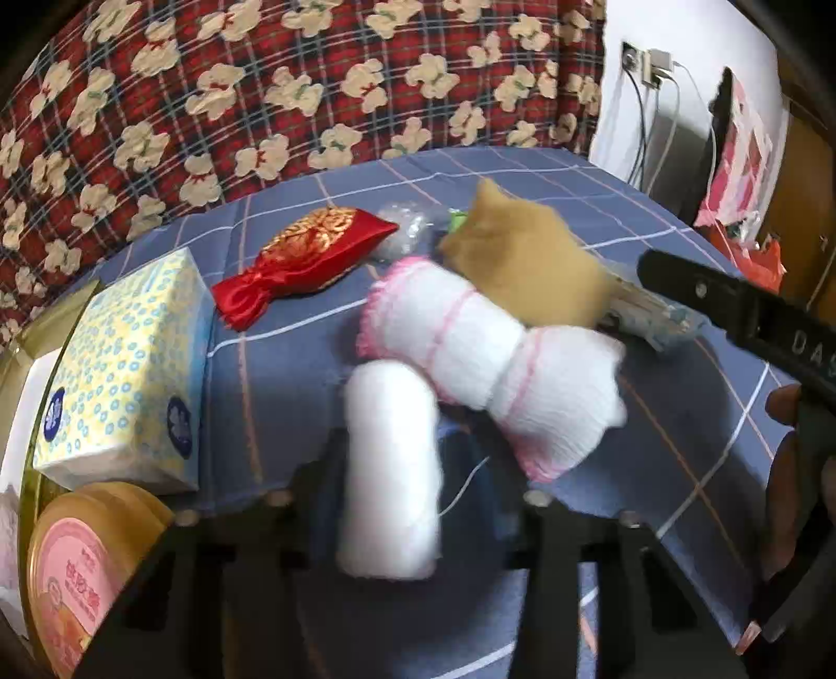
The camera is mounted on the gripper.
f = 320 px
(1) If a ripple spread out evenly in all directions from the camera, which object would it pass first, the pink-trimmed white towel roll or the red satin pouch?
Solution: the pink-trimmed white towel roll
(2) If the camera moved only as far as the pink-trimmed white towel roll is away, would it still fall short of the red satin pouch?
Solution: yes
(3) In a mirror-image copy of this picture, where would the pink-trimmed white towel roll be relative to the red satin pouch: left or right?
Solution: left
(4) If the pink-trimmed white towel roll were stacked directly on top of the red satin pouch, which way would the pink-trimmed white towel roll have to shift sideways in the image: right or left?
Solution: left
